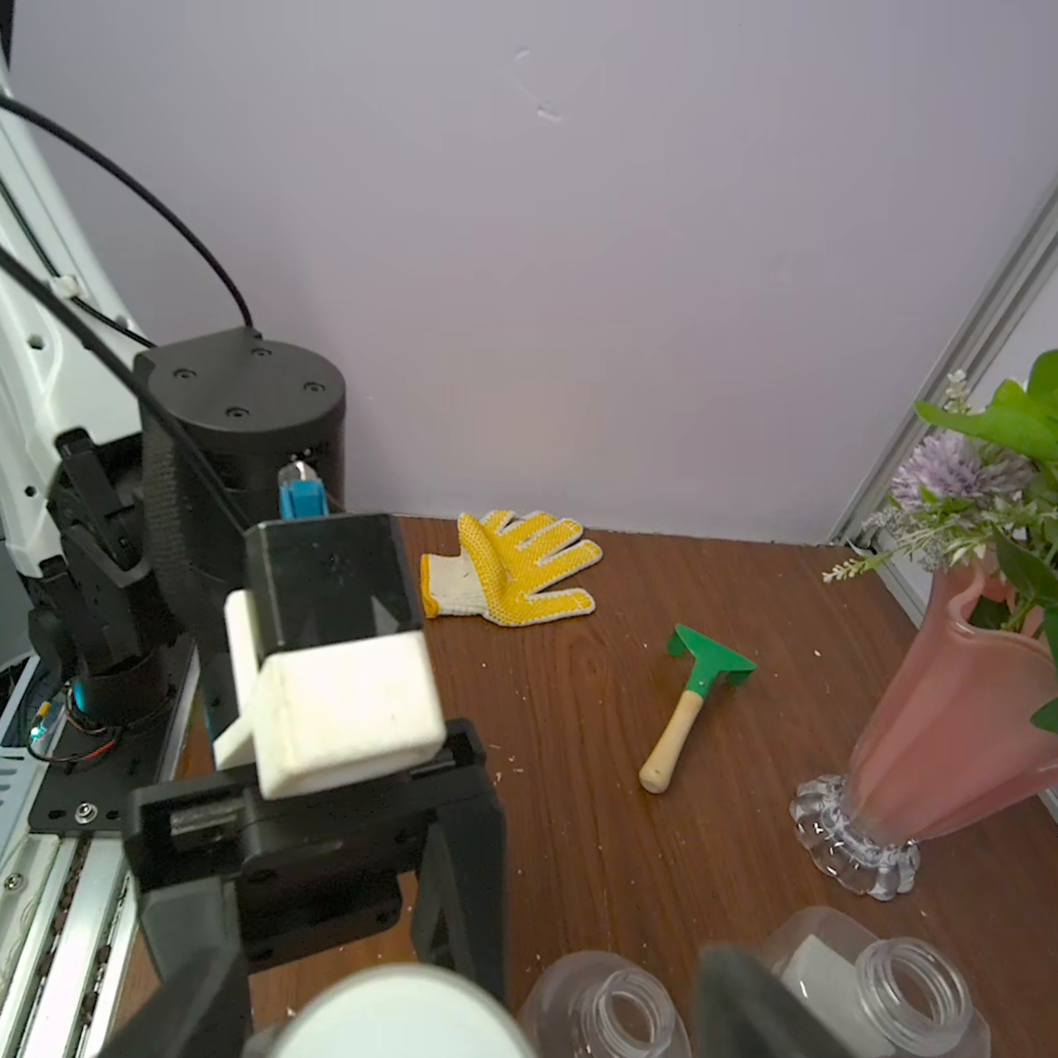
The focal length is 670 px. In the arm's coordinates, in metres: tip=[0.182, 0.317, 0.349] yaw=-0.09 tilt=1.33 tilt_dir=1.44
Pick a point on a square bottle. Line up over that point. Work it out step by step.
Square bottle: at (904, 1010)
Going straight down, the gripper lands at: (446, 985)
Error right in the picture ≈ 0.225 m
Error up in the picture ≈ 0.075 m (measured parallel to the ground, though from here the point appears below the landing spot)
Picture right, in the arm's axes = (cos(yaw), sin(yaw)) = (cos(-0.09), sin(-0.09)) = (0.996, -0.090)
Picture up, in the arm's axes = (-sin(yaw), cos(yaw)) = (0.090, 0.996)
Move = error right · picture right + error up · picture up = 0.225 · (0.996, -0.090) + 0.075 · (0.090, 0.996) = (0.231, 0.054) m
New position = tip + move = (0.182, 0.317) + (0.231, 0.054) = (0.413, 0.371) m
Length of the move = √(0.231² + 0.054²) = 0.237 m
Already lined up (within 0.02 m)? 0.237 ≥ 0.02, so no
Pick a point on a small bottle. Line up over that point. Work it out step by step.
Small bottle: at (607, 1033)
Going straight down, the gripper lands at: (446, 985)
Error right in the picture ≈ 0.089 m
Error up in the picture ≈ 0.055 m (measured parallel to the ground, though from here the point appears below the landing spot)
Picture right, in the arm's axes = (cos(yaw), sin(yaw)) = (cos(-0.09), sin(-0.09)) = (0.996, -0.090)
Picture up, in the arm's axes = (-sin(yaw), cos(yaw)) = (0.090, 0.996)
Move = error right · picture right + error up · picture up = 0.089 · (0.996, -0.090) + 0.055 · (0.090, 0.996) = (0.094, 0.047) m
New position = tip + move = (0.182, 0.317) + (0.094, 0.047) = (0.276, 0.364) m
Length of the move = √(0.094² + 0.047²) = 0.105 m
Already lined up (within 0.02 m)? 0.105 ≥ 0.02, so no
